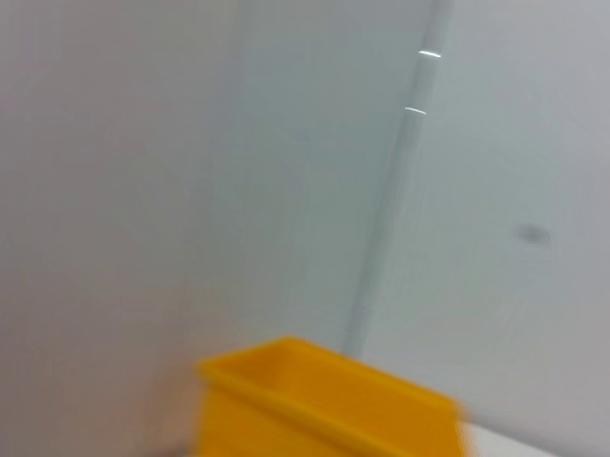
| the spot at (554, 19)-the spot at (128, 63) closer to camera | spot at (128, 63) |
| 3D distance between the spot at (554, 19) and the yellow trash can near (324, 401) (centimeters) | 55 |
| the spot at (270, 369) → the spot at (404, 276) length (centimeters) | 35 |
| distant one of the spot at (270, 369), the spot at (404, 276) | spot at (404, 276) |
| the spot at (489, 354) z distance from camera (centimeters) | 78 |
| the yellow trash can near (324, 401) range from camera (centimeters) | 57 |
